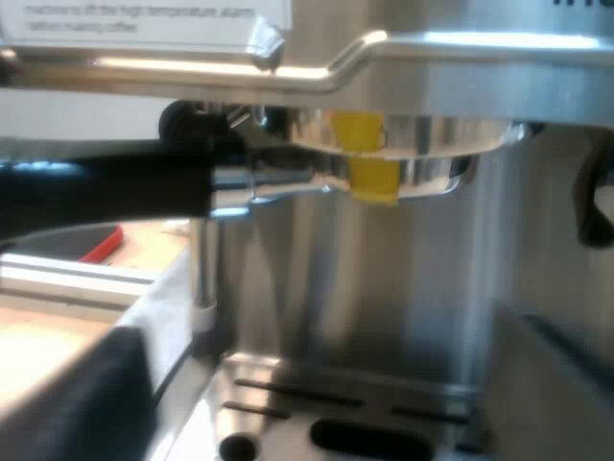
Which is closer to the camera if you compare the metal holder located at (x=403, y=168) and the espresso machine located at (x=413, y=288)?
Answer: metal holder
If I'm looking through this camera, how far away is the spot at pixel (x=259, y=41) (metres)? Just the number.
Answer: 0.127
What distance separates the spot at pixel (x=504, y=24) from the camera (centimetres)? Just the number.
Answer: 11.5
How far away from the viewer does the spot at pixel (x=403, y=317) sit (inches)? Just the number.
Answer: 11.1
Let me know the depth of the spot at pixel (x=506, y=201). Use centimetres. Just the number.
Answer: 24.7
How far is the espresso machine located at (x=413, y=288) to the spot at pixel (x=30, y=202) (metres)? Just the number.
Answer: 0.169
